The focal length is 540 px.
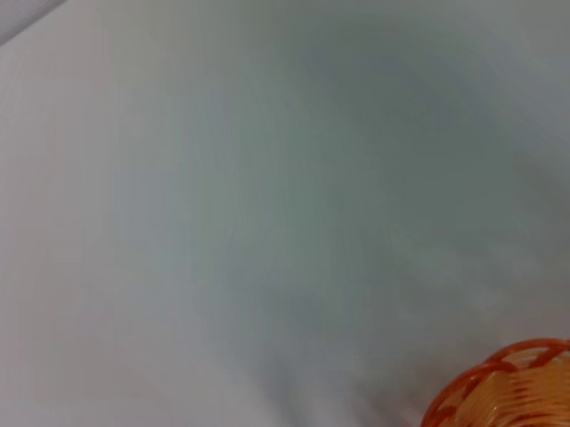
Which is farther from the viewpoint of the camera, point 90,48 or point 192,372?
point 90,48

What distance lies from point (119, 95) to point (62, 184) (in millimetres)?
51

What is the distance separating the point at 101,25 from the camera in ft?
0.914

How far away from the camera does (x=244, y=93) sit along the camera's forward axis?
26.3 cm

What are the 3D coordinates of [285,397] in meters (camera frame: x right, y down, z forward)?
(0.003, 0.071, 0.214)

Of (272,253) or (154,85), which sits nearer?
(272,253)

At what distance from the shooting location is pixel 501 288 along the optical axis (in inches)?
8.99

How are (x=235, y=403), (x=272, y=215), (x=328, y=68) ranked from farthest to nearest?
1. (x=328, y=68)
2. (x=272, y=215)
3. (x=235, y=403)

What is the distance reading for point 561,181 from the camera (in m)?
0.246

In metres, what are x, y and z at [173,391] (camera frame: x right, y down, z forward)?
(-0.042, 0.070, 0.216)

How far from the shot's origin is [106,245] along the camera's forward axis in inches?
9.33

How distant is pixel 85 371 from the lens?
0.718 ft

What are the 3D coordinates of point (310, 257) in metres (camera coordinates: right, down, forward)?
(0.014, 0.018, 0.234)

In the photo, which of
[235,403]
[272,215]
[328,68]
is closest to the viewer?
[235,403]

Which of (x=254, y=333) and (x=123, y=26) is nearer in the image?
(x=254, y=333)

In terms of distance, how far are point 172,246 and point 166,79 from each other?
86 millimetres

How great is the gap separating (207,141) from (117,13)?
0.089 meters

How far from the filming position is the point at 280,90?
0.264m

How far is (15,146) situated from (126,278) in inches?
3.37

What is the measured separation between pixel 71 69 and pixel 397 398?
21.4cm

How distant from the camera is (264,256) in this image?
0.769ft

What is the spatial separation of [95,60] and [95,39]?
1.2cm

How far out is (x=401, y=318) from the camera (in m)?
0.224
